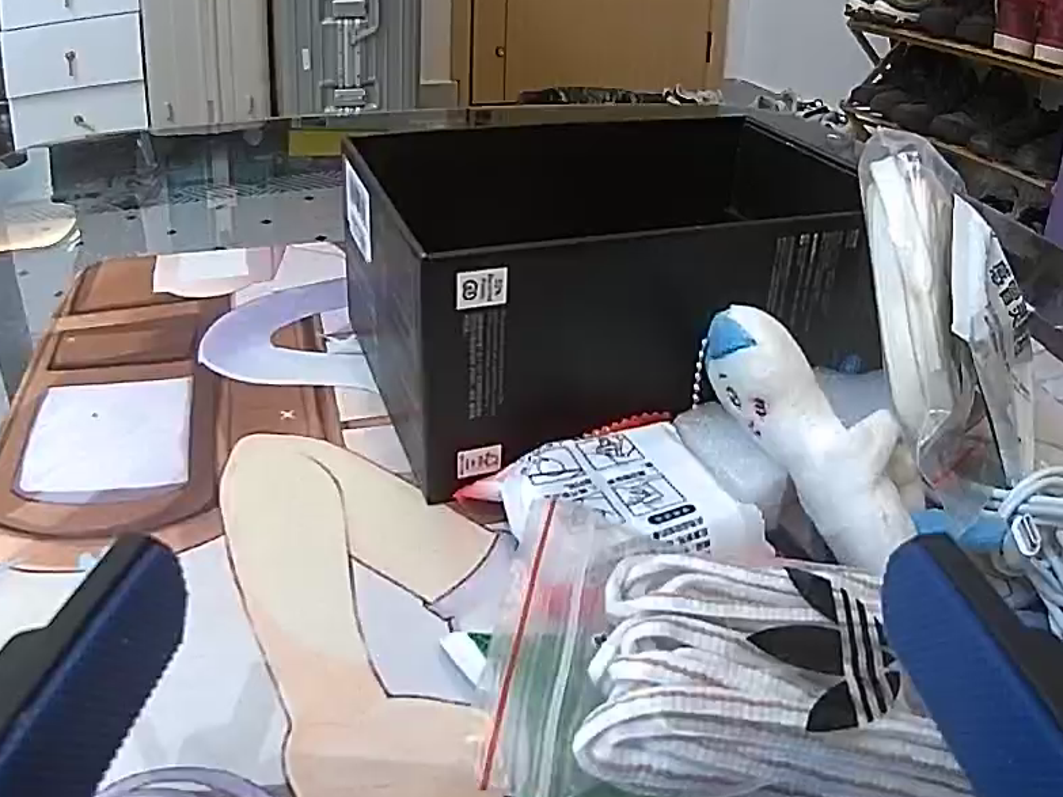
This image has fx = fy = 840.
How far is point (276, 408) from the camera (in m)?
0.263
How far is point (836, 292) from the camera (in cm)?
24.7
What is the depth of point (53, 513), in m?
0.204
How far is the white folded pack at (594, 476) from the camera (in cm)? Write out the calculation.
Real span ≈ 5.7 cm
Edge pixels: (512, 465), (737, 497)
Apparent span = √((737 - 512)² + (497 - 465)²) = 227 px
Distance = focal length × real span / apparent span = 840 × 5.7 / 227 = 21.1 cm
